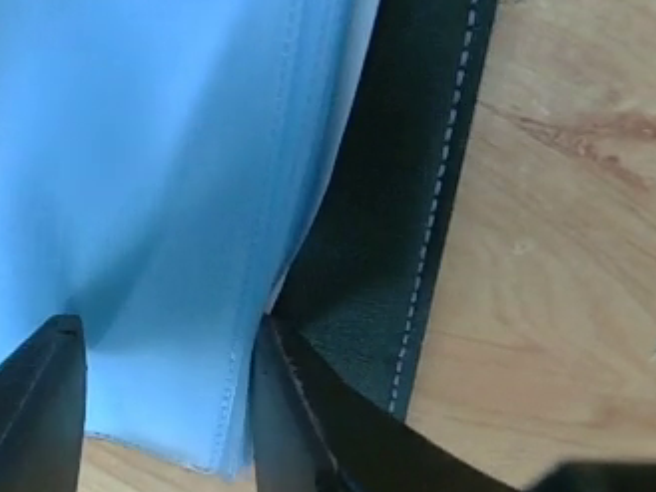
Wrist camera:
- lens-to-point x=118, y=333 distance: 147 mm
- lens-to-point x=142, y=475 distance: 173 mm
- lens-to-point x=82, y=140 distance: 132 mm
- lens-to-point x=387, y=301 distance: 152 mm
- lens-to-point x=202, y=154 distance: 132 mm
